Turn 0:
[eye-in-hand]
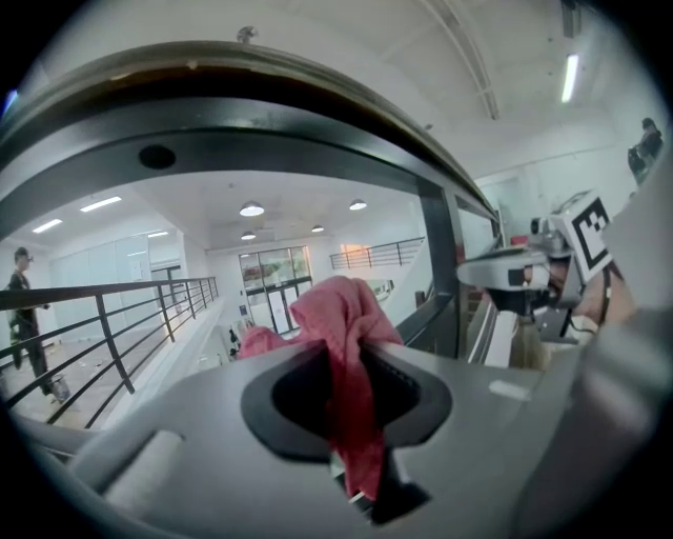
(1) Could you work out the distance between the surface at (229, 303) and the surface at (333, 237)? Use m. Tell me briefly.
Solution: Straight line: 5.34 m.
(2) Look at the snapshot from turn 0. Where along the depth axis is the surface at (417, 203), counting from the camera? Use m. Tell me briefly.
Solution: Close to 4.57 m.
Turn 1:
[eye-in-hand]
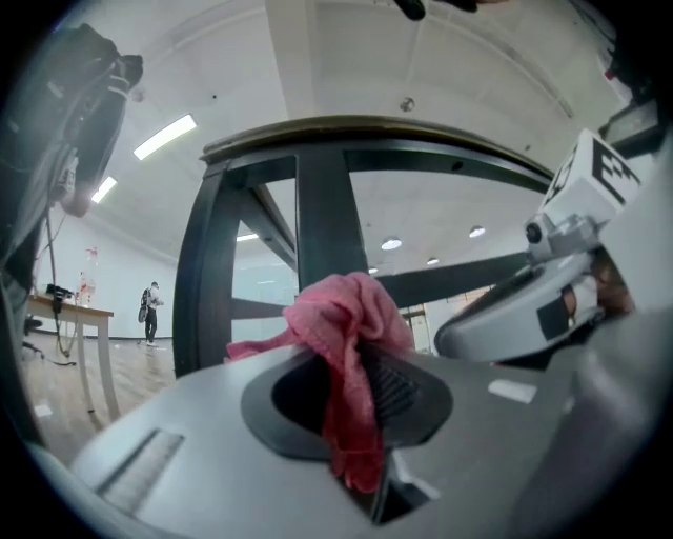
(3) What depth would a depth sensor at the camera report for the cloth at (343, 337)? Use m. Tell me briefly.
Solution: Looks like 0.09 m.
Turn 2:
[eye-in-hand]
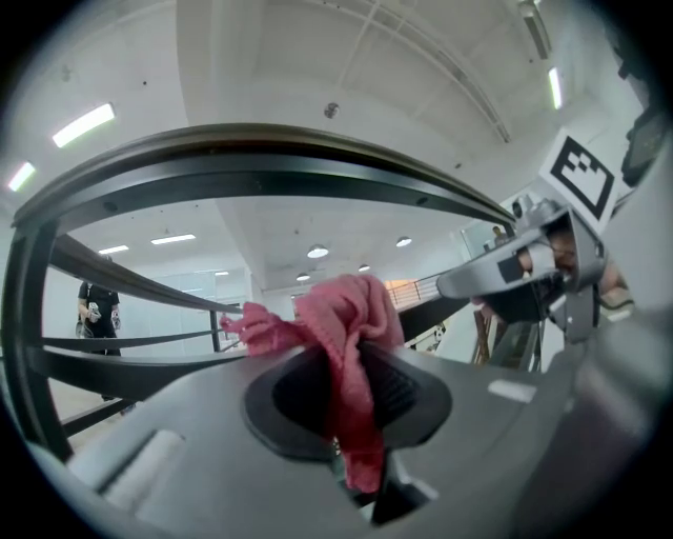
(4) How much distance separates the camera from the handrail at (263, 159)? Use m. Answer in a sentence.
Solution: I'd say 0.13 m.
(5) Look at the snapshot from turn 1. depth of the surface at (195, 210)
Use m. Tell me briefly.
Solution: Approximately 0.14 m.
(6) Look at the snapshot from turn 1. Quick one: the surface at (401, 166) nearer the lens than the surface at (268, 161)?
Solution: nope
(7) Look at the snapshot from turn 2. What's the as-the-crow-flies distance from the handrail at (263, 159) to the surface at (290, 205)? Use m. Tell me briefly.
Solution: Just about 3.27 m.
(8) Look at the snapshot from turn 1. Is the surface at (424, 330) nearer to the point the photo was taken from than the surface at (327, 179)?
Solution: nope
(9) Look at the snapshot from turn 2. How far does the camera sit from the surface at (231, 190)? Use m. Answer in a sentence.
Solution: The depth is 0.14 m.
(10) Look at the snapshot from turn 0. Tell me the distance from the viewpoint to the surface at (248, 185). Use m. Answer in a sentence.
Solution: Its depth is about 3.17 m.
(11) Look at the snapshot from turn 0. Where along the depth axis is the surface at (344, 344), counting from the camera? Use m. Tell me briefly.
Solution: Somewhere near 0.10 m.
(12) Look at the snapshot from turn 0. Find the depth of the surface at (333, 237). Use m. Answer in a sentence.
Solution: That's 7.47 m.
